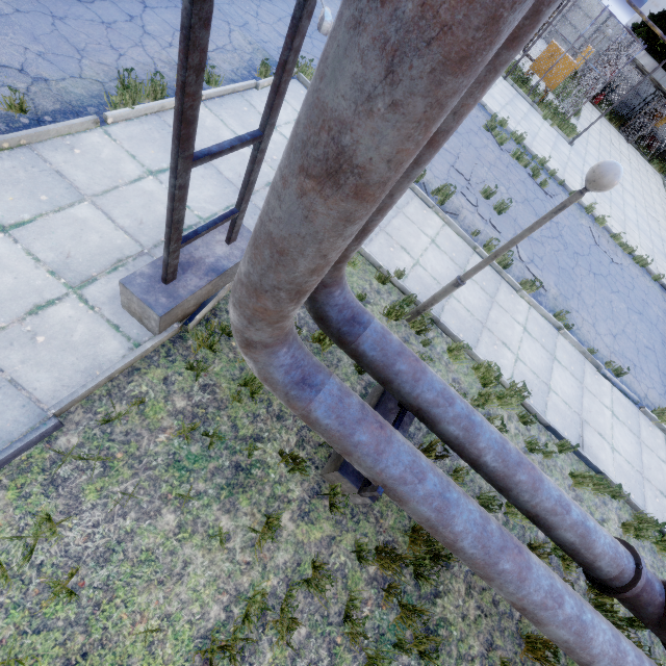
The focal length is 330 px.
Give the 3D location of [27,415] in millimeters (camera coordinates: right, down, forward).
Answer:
(-2911, 788, 3174)

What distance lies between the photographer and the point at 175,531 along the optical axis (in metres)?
3.30

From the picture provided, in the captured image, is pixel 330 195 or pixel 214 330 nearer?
pixel 330 195

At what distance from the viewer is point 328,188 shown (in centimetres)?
160

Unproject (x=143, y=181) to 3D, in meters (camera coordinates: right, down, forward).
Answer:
(-2.77, -2.21, 4.85)

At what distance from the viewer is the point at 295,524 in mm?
3818

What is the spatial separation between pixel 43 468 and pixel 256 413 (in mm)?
2047

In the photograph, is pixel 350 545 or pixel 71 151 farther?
pixel 71 151

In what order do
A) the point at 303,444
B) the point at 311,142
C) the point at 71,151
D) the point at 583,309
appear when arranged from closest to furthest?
the point at 311,142 → the point at 303,444 → the point at 71,151 → the point at 583,309

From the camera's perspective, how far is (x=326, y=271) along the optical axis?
2277 mm

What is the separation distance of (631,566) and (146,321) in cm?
661

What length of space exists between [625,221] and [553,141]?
526 cm

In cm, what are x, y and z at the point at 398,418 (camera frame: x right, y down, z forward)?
(82, 108, 420)

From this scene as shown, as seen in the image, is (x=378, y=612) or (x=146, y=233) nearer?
(x=378, y=612)

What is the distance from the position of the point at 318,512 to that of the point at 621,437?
7827mm

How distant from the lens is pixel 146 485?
11.0 feet

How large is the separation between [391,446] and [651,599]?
410 cm

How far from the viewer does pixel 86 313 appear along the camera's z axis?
3777mm

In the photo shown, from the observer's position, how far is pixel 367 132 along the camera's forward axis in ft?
4.44

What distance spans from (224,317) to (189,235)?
4.49 feet

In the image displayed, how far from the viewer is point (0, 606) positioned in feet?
8.59

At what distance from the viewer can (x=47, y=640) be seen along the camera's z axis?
104 inches

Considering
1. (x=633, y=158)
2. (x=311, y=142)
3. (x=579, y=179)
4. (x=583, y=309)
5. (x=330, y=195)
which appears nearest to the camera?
(x=311, y=142)
